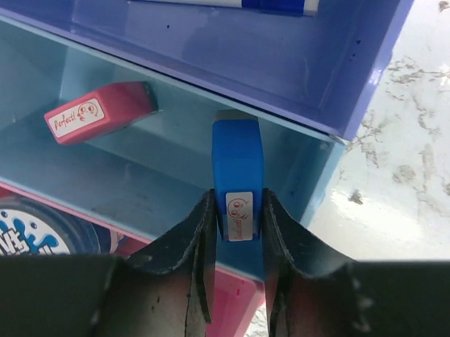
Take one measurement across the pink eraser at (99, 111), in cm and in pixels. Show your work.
Physical size ≈ 6.1 cm
Opposite edges: (53, 133), (150, 89)
Apparent size = √((150 − 53)² + (133 − 89)²) = 107 px
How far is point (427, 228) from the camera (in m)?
0.204
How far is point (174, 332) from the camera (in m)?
0.065
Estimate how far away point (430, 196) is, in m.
0.198
